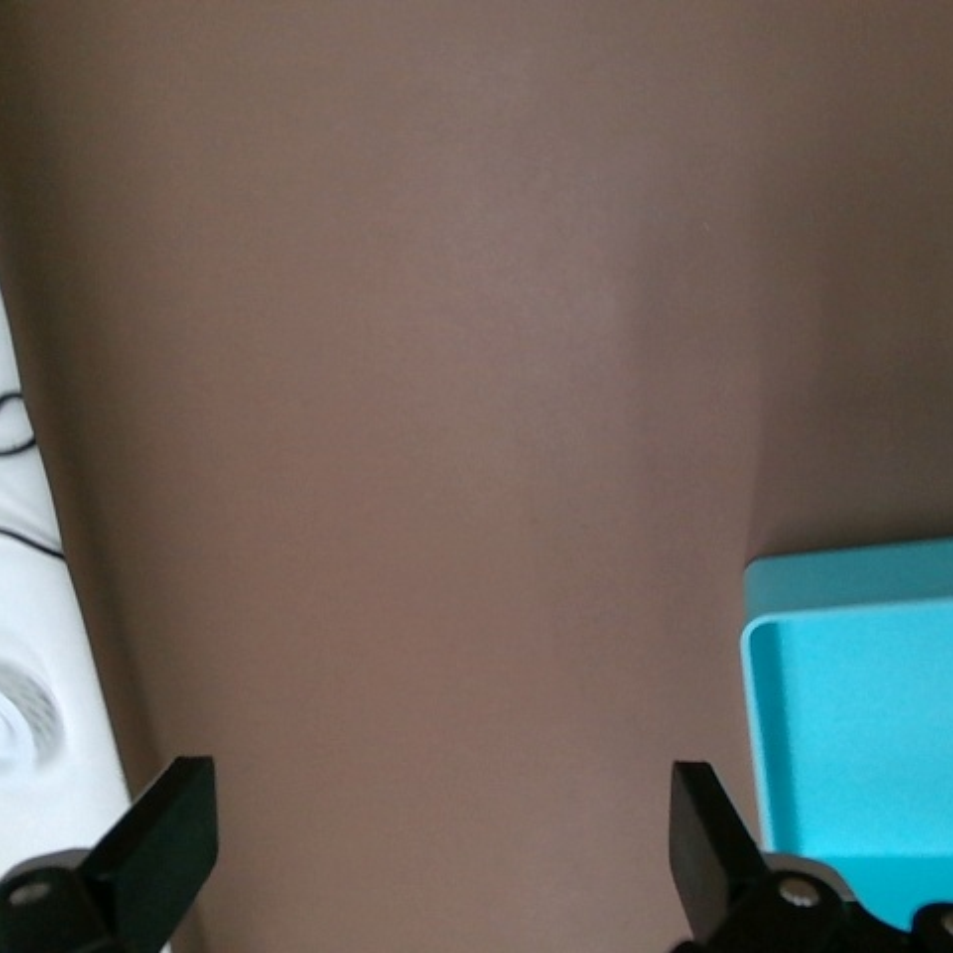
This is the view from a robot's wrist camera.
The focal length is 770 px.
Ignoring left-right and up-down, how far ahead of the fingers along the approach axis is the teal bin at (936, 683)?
approximately 295 millimeters

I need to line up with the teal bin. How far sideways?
279 millimeters to the right

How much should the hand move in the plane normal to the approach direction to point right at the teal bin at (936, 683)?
279 millimeters to the right, 85 millimeters down

